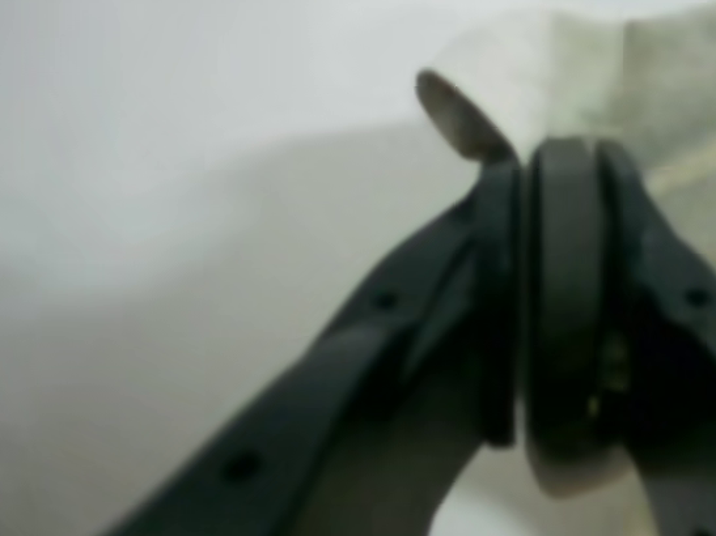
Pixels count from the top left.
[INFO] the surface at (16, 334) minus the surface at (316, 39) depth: 10.2 centimetres
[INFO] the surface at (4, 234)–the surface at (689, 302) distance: 32.6 centimetres
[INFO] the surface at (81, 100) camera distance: 31.5 centimetres
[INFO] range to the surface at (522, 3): 19.9 centimetres
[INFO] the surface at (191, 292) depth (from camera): 29.1 centimetres
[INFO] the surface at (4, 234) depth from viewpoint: 34.8 centimetres
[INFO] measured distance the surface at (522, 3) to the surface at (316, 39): 7.6 centimetres
